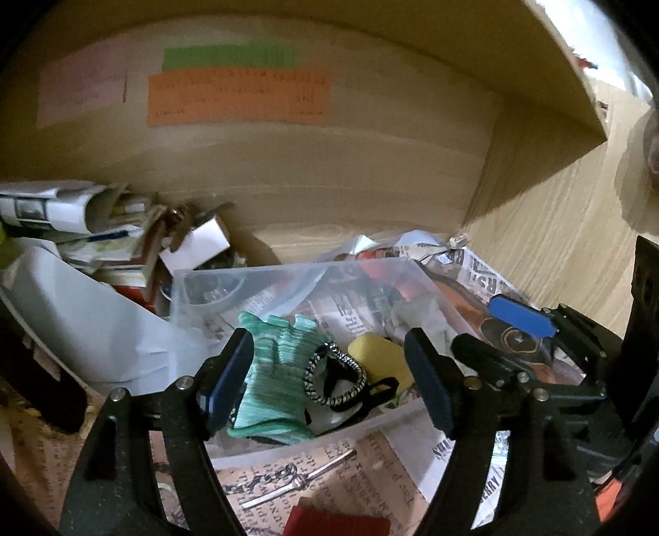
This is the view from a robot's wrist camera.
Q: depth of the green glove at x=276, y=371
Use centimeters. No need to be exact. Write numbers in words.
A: Sixteen centimetres.
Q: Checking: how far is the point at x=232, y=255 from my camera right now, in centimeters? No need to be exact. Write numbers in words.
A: Twenty-nine centimetres.
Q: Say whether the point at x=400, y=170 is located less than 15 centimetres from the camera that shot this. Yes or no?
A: No.
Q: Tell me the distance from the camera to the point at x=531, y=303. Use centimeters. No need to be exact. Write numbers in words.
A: Thirty-two centimetres.
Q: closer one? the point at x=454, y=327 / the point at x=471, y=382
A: The point at x=471, y=382.
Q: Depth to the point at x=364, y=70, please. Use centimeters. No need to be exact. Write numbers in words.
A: Twenty-four centimetres.
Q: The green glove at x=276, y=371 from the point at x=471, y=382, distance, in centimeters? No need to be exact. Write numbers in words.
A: Thirteen centimetres.
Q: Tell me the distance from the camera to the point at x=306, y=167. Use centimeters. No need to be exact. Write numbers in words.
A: Thirty centimetres.
